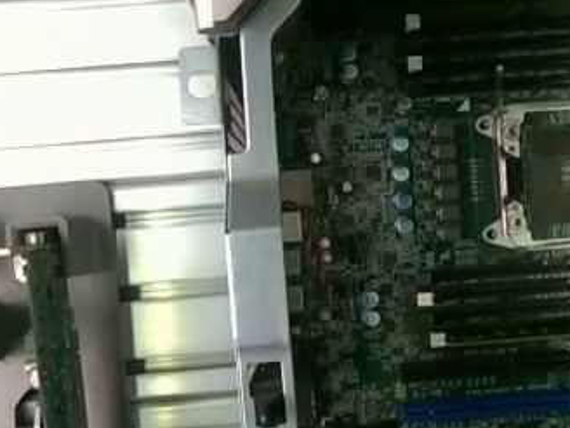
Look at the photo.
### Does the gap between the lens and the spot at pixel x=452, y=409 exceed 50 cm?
no

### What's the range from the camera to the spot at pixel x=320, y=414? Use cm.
35 cm

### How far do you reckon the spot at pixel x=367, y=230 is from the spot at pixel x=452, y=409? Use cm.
10 cm

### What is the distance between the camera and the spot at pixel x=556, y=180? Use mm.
346 mm

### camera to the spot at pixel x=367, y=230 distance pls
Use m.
0.35 m

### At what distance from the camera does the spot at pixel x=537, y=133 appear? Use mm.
346 mm

